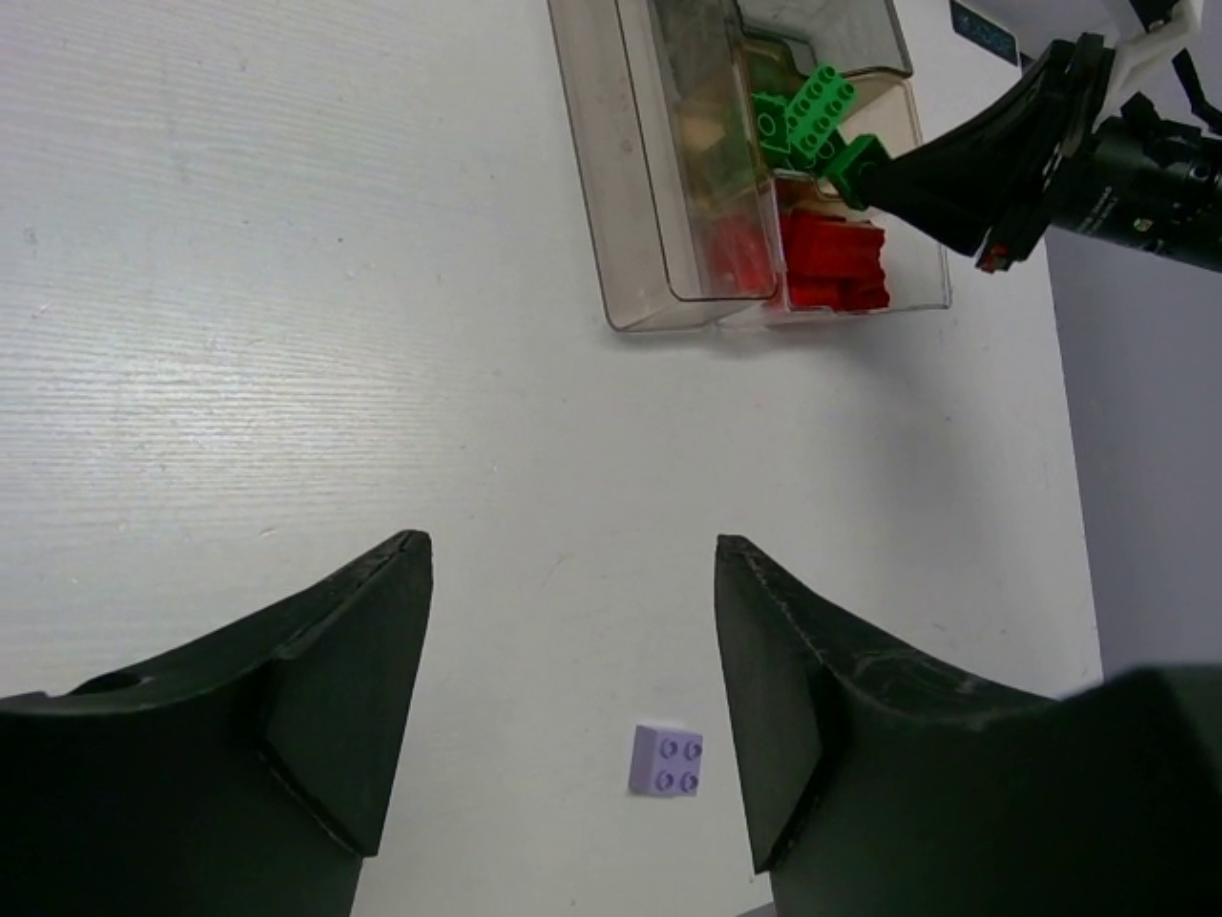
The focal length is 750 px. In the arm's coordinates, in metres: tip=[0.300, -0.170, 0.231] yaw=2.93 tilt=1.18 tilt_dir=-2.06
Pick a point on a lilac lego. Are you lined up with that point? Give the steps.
Lilac lego: at (669, 755)
Spot straight below the gripper: (312, 589)
Error right in the image ≈ 0.180 m
Error up in the image ≈ -0.080 m
Image right, in the arm's axes = (cos(yaw), sin(yaw)) = (cos(2.93), sin(2.93)) = (-0.978, 0.210)
Image up, in the arm's axes = (-sin(yaw), cos(yaw)) = (-0.210, -0.978)
Move = error right * image right + error up * image up = 0.180 * (-0.978, 0.210) + (-0.080) * (-0.210, -0.978) = (-0.159, 0.116) m
New position = tip + move = (0.300, -0.170) + (-0.159, 0.116) = (0.141, -0.054) m
Distance to move = sqrt((-0.159)^2 + 0.116^2) = 0.197 m
Lined up (within 0.02 m)? 0.197 >= 0.02, so no
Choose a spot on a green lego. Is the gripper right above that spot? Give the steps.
Green lego: at (863, 153)
Spot straight below the gripper: (312, 589)
Error right in the image ≈ 0.275 m
Error up in the image ≈ 0.264 m
Image right, in the arm's axes = (cos(yaw), sin(yaw)) = (cos(2.93), sin(2.93)) = (-0.978, 0.210)
Image up, in the arm's axes = (-sin(yaw), cos(yaw)) = (-0.210, -0.978)
Move = error right * image right + error up * image up = 0.275 * (-0.978, 0.210) + 0.264 * (-0.210, -0.978) = (-0.324, -0.200) m
New position = tip + move = (0.300, -0.170) + (-0.324, -0.200) = (-0.024, -0.370) m
Distance to move = sqrt((-0.324)^2 + (-0.200)^2) = 0.381 m
Lined up (within 0.02 m)? 0.381 >= 0.02, so no
